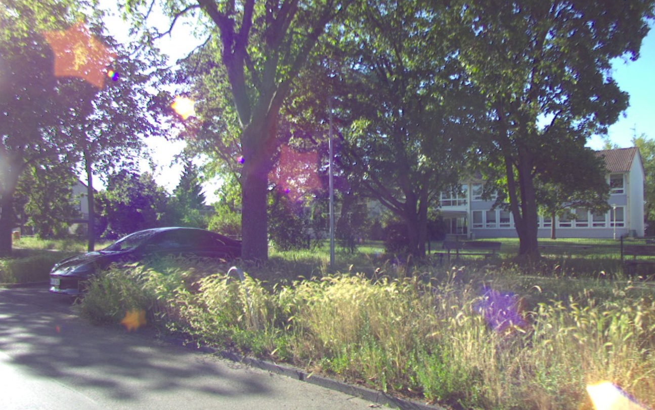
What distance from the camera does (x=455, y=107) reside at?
13.7 m

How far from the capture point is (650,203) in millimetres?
76178

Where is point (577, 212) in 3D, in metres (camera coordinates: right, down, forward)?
(29.24, 0.92, 58.59)

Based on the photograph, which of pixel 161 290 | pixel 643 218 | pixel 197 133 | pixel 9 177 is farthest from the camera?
pixel 643 218

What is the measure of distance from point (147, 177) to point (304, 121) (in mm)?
21793

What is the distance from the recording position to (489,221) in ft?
235

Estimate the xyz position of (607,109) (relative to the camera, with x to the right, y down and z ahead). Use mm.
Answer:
(8653, -2868, 15569)

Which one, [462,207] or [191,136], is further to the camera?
[462,207]

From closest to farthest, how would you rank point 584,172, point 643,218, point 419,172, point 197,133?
1. point 584,172
2. point 419,172
3. point 197,133
4. point 643,218

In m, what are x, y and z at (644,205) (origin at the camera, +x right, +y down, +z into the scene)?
(39.27, 0.07, 62.19)

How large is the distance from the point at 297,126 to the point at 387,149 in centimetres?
437

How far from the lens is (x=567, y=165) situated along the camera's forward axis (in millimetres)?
13348

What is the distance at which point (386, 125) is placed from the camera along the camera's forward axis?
1856cm

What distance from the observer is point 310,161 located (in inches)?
777

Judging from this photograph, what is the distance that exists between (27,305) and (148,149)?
15445 millimetres

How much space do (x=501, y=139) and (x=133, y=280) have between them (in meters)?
10.2

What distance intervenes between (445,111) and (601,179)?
4.30 m

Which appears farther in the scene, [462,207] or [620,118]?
[462,207]

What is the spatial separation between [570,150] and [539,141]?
87 centimetres

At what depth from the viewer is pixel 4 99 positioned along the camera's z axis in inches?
544

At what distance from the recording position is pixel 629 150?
194 ft

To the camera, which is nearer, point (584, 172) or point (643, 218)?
point (584, 172)

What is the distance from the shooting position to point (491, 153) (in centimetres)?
1606
